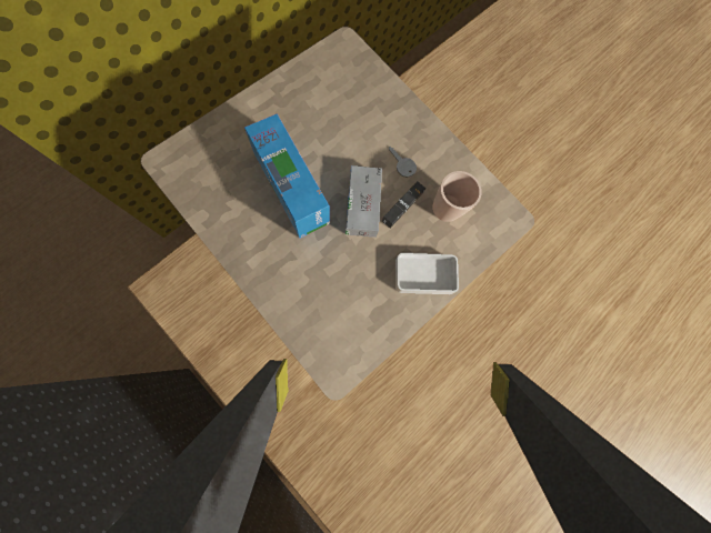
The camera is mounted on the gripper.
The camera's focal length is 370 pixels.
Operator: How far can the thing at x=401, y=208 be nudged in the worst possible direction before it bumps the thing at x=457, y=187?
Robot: ~1.6 centimeters.
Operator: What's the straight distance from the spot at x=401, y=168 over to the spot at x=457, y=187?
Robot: ~8.0 centimeters.
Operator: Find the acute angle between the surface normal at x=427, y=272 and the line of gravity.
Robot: ~0 degrees.
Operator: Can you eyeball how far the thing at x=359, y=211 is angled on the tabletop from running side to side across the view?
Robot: ~86 degrees.
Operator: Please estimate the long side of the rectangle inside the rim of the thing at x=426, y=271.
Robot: ~7.2 centimeters.
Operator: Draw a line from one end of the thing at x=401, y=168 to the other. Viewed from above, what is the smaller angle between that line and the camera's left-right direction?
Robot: ~45 degrees.
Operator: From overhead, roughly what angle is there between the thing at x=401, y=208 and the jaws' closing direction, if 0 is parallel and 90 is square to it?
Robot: ~49 degrees.
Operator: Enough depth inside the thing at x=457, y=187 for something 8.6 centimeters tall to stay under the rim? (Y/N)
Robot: N.
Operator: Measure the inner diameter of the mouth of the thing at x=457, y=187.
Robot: ~4.4 centimeters.
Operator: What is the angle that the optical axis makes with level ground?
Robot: ~76 degrees.
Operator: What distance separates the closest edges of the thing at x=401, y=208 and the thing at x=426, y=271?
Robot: ~3.9 centimeters.
